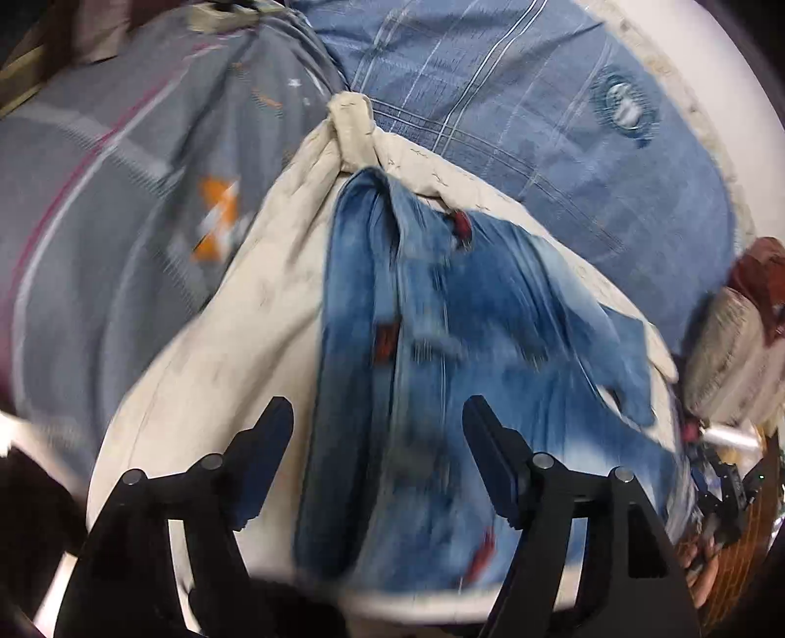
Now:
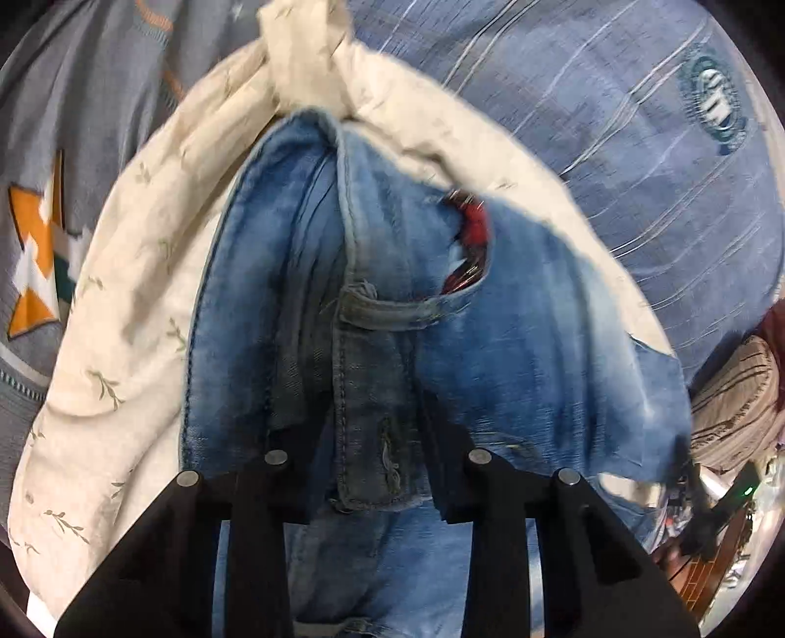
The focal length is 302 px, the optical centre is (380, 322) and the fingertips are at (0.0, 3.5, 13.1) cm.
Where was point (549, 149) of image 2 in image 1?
[506, 182]
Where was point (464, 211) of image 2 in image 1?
[455, 218]
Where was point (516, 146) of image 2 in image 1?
[484, 185]
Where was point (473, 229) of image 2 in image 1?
[461, 226]
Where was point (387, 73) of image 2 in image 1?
[399, 146]
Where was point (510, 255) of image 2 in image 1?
[487, 237]
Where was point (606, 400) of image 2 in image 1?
[569, 311]
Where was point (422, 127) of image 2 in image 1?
[424, 179]
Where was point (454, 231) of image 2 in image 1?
[451, 229]
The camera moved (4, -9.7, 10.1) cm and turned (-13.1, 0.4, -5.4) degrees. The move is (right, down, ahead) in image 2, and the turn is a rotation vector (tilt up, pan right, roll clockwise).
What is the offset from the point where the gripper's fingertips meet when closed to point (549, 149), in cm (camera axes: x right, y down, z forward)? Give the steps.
Same point in image 1: (506, 182)
Lens distortion: too large to triangulate
Depth by eye ~ 21.8 cm
Right of the camera ~ 16.0 cm
Down from the camera ~ -16.3 cm
From the fingertips = (right, down, depth) - fingertips = (16.0, -16.3, 21.8) - (0.0, 3.5, 13.1) = (16.0, -19.8, 8.7) cm
If I closed now, would that point be between the fingertips? no
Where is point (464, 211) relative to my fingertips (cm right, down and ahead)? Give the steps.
Same point in image 1: (455, 218)
Lens distortion: too large to triangulate
Depth by eye ~ 14.5 cm
Right of the camera ~ 4.3 cm
Down from the camera ~ -5.7 cm
From the fingertips = (right, down, depth) - fingertips = (4.3, -5.7, 14.5) - (0.0, 3.5, 13.1) = (4.3, -9.2, 1.4) cm
If I closed now, would that point be between the fingertips? no
